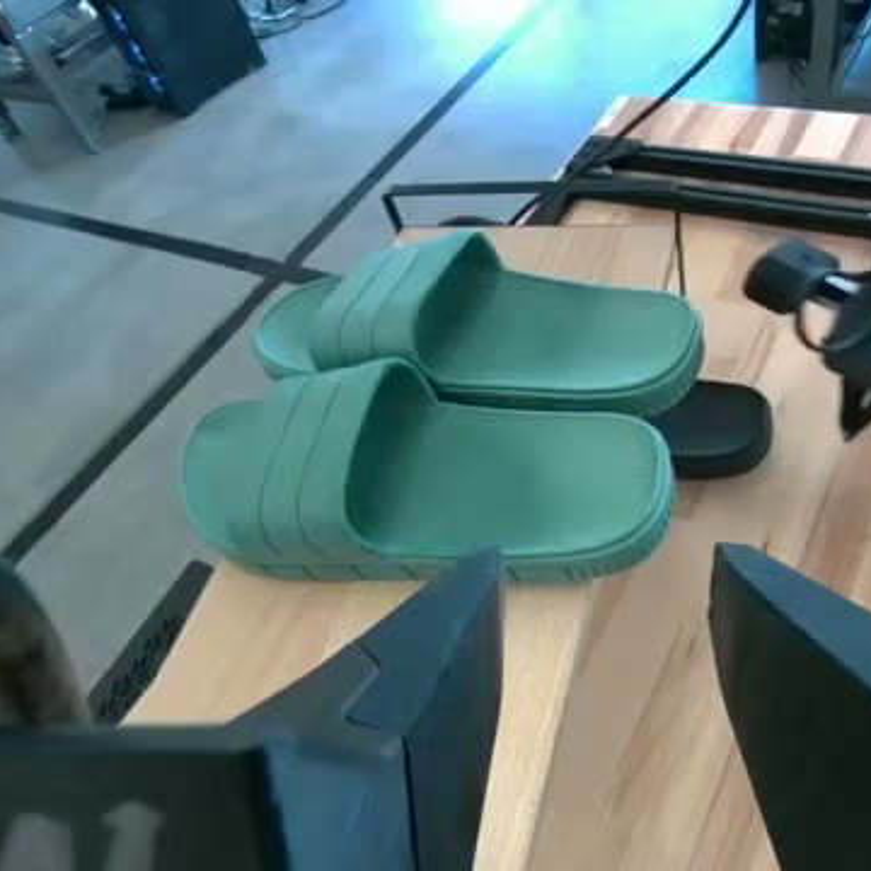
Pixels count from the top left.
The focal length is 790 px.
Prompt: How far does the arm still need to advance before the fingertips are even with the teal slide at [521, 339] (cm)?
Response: Looks like 32.9 cm.

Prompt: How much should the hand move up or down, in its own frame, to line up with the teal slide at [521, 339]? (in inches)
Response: Shift 1.5 in down.

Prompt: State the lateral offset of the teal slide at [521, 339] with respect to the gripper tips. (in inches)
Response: About 0.9 in to the left, I think.

